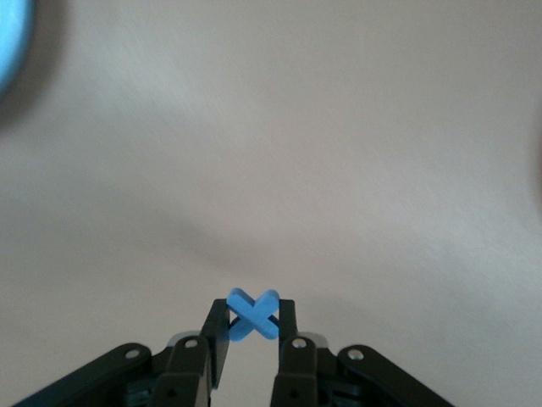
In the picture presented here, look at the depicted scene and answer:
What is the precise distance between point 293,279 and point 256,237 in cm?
4.1

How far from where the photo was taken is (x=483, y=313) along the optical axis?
24.0cm

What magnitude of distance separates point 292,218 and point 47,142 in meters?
0.188

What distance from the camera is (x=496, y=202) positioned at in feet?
0.760

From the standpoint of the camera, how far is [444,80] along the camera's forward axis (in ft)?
0.737

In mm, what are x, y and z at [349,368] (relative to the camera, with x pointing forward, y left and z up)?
(104, -24, -52)

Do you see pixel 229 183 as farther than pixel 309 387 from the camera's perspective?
Yes

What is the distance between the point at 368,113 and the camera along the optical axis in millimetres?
229

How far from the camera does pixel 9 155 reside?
0.240 meters

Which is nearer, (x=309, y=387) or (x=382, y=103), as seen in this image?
(x=309, y=387)

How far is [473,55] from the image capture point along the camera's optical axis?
22.2 cm

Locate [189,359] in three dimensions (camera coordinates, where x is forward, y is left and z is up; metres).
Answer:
(0.108, 0.028, -0.050)

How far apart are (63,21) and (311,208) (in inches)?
8.61

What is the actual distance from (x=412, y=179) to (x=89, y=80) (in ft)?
0.791

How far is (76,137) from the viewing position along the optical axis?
237 millimetres

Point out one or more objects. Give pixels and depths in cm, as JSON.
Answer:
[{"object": "small blue X-shaped letter", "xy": [252, 315], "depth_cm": 15.0}]

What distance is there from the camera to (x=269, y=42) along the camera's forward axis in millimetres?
226

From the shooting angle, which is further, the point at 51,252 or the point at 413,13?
the point at 51,252
